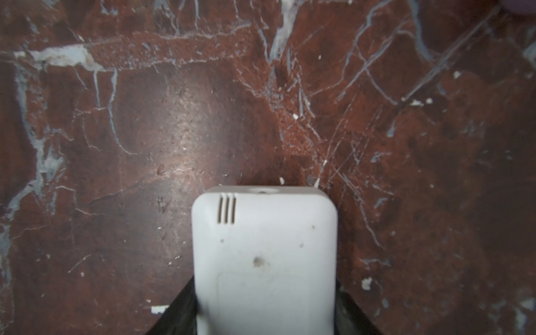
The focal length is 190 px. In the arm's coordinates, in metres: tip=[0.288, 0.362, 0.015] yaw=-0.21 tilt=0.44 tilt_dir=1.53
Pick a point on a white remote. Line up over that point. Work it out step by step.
White remote: at (264, 261)
Spot straight below the gripper: (258, 276)
Gap right in the picture ≈ 0.004 m
Gap up in the picture ≈ 0.021 m
Picture right, in the arm's axes = (cos(yaw), sin(yaw)) = (cos(-0.21), sin(-0.21)) = (0.978, -0.208)
Picture up, in the arm's axes = (-sin(yaw), cos(yaw)) = (0.208, 0.978)
Move = gap right × picture right + gap up × picture up = 0.004 × (0.978, -0.208) + 0.021 × (0.208, 0.978) = (0.008, 0.020) m
Target = tip + move = (0.288, 0.362) + (0.008, 0.020) = (0.296, 0.382) m
Length of the move = √(0.008² + 0.020²) = 0.022 m
Lined up already (within 0.02 m)? 0.022 ≥ 0.02, so no
